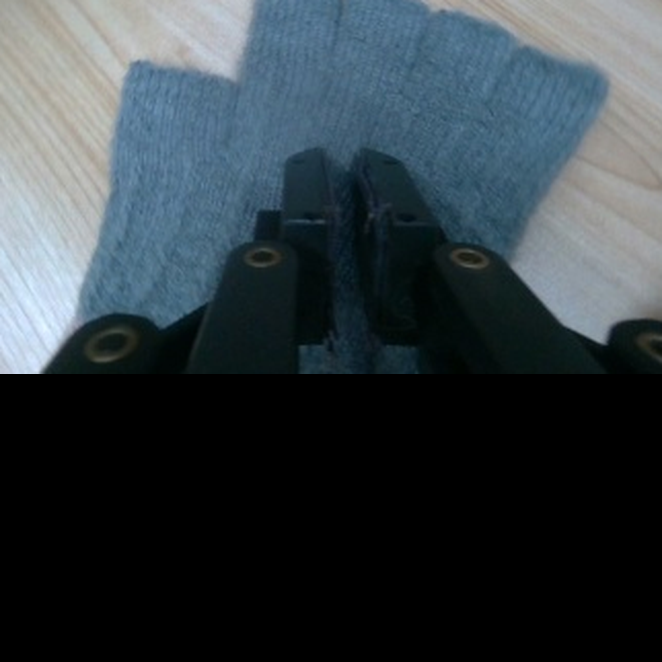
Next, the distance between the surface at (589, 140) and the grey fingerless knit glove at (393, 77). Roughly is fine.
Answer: Approximately 6 cm.
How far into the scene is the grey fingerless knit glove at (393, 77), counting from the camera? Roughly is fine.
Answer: 10 cm from the camera.
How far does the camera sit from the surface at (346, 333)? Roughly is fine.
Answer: The surface at (346, 333) sits about 9 cm away.
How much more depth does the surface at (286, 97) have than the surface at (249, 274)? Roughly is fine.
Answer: 4 cm farther.
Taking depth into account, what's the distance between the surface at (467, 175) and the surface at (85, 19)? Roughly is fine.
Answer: ~12 cm
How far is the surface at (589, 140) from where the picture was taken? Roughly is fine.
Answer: About 13 cm from the camera.
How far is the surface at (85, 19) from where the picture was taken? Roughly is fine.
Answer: Somewhere near 13 cm.
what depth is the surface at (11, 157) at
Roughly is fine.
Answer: 11 cm, roughly.
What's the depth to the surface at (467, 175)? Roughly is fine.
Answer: It's roughly 10 cm from the lens.
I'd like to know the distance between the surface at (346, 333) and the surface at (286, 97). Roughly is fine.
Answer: Estimated: 5 cm.
